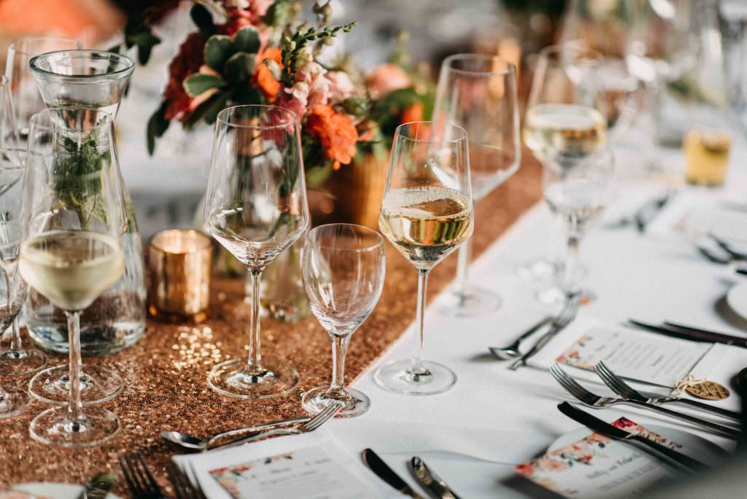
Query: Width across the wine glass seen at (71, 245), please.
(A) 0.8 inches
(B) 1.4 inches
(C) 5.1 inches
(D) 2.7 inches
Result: (D) 2.7 inches
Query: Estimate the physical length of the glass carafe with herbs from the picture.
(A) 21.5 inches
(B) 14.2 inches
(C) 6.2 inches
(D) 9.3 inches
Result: (D) 9.3 inches
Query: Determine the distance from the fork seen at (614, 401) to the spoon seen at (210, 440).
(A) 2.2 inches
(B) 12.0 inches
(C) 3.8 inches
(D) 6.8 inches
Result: (B) 12.0 inches
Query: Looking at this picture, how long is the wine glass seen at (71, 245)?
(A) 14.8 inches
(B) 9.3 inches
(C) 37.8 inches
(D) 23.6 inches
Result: (B) 9.3 inches
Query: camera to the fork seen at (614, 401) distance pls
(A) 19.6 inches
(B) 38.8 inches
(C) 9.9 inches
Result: (B) 38.8 inches
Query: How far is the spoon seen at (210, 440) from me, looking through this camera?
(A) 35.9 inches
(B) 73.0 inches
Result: (A) 35.9 inches
